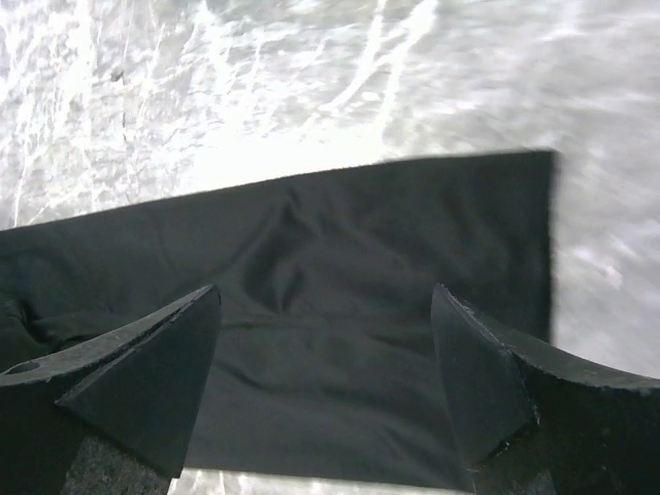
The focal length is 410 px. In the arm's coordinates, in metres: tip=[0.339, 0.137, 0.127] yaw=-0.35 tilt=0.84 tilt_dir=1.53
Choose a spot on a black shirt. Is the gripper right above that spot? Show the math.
Black shirt: at (340, 309)
Spot straight below the gripper: (391, 260)
Gap right in the picture ≈ -0.034 m
Gap up in the picture ≈ -0.035 m
Picture right, in the arm's axes = (cos(yaw), sin(yaw)) = (cos(-0.35), sin(-0.35)) = (0.939, -0.343)
Picture up, in the arm's axes = (-sin(yaw), cos(yaw)) = (0.343, 0.939)
Move = gap right × picture right + gap up × picture up = -0.034 × (0.939, -0.343) + (-0.035) × (0.343, 0.939) = (-0.044, -0.021) m
Goal = tip + move = (0.339, 0.137) + (-0.044, -0.021) = (0.295, 0.116) m
Length of the move = √((-0.044)² + (-0.021)²) = 0.049 m
Lined up (within 0.02 m)? 0.049 ≥ 0.02, so no
